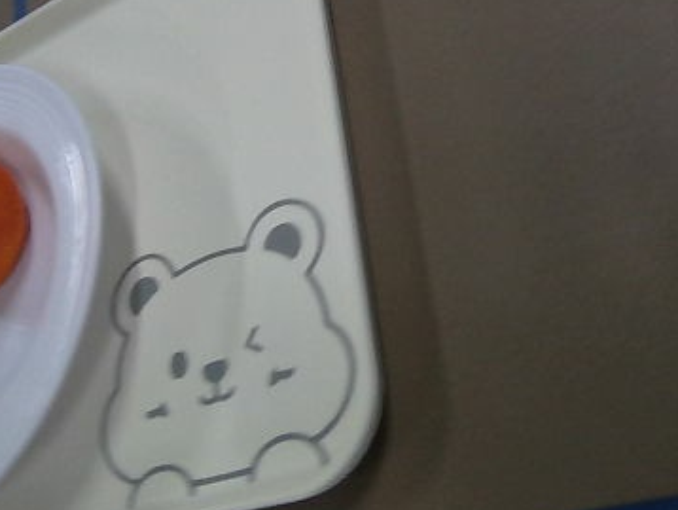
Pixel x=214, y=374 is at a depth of 13.1 in.
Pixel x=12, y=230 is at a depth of 15.6 in.
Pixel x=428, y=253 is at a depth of 11.9 in.
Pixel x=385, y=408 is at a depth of 11.6 in.
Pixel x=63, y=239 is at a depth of 15.1 in.
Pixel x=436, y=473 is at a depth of 11.0 in.
